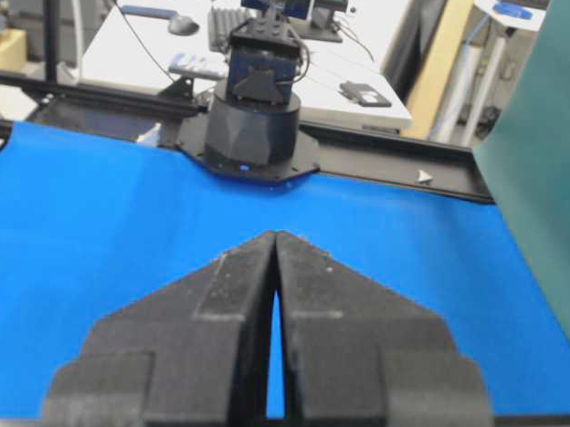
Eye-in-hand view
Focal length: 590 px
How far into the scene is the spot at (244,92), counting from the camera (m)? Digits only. 0.777
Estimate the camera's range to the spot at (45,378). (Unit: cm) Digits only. 46.2
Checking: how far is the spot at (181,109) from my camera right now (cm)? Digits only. 90.2
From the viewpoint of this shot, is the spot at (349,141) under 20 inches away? nope
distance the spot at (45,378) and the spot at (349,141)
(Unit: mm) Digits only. 614
